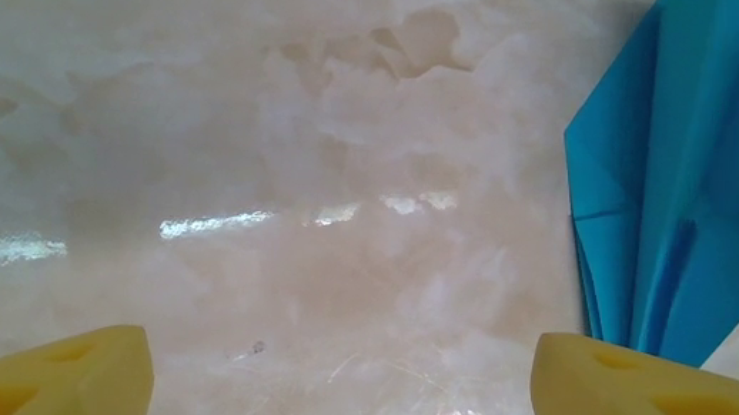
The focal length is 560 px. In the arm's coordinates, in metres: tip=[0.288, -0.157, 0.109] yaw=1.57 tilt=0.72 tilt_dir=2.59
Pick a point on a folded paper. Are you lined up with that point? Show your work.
Folded paper: pixel (684, 190)
Going straight down, the gripper lands at: (217, 296)
Gap right in the picture: about 0.177 m
Gap up in the picture: about 0.037 m
Picture right, in the arm's axes = (cos(yaw), sin(yaw)) = (cos(1.57), sin(1.57)) = (0.001, 1.000)
Picture up, in the arm's axes = (-sin(yaw), cos(yaw)) = (-1.000, 0.001)
Move = gap right * picture right + gap up * picture up = 0.177 * (0.001, 1.000) + 0.037 * (-1.000, 0.001) = (-0.037, 0.177) m
Target = tip + move = (0.288, -0.157) + (-0.037, 0.177) = (0.251, 0.020) m
Distance to move = sqrt((-0.037)^2 + 0.177^2) = 0.181 m
Lined up (within 0.02 m)? 0.181 >= 0.02, so no
